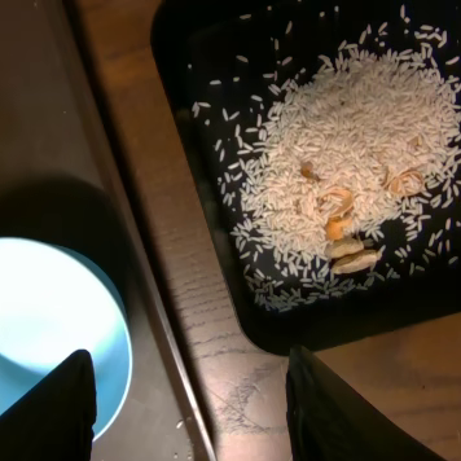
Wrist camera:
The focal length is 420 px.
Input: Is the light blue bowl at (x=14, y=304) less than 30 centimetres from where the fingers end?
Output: yes
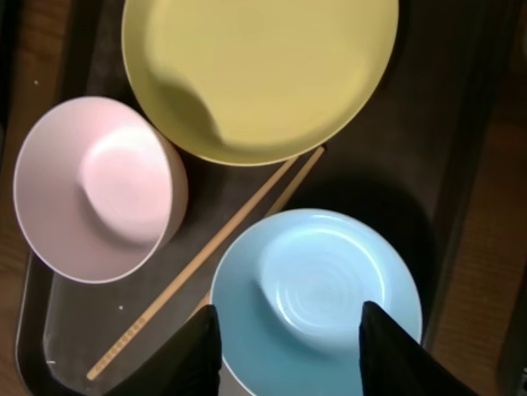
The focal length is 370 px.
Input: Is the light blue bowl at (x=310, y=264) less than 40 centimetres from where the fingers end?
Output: yes
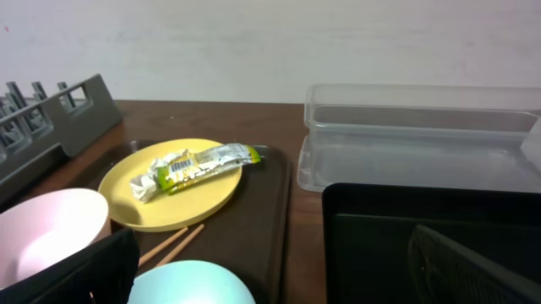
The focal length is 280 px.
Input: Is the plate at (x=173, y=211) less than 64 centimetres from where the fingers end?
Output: yes
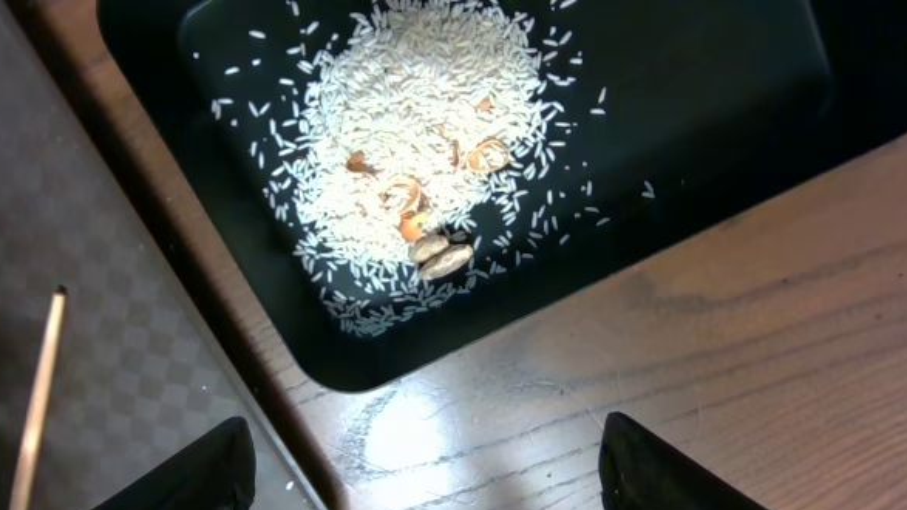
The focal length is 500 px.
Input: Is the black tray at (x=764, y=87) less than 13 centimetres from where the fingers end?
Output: no
